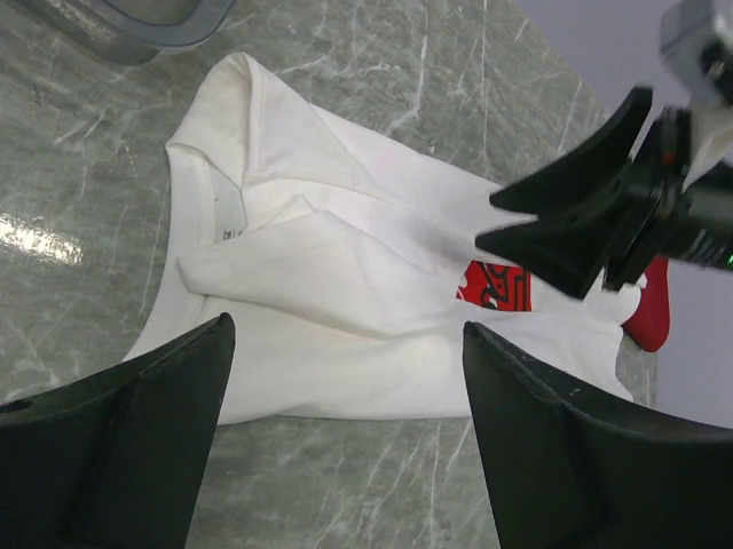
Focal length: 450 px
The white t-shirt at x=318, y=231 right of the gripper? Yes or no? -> No.
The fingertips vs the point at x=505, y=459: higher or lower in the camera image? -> Higher.
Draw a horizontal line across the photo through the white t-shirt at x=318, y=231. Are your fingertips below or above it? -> Below.
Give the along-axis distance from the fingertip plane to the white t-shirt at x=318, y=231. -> 6.6 in.
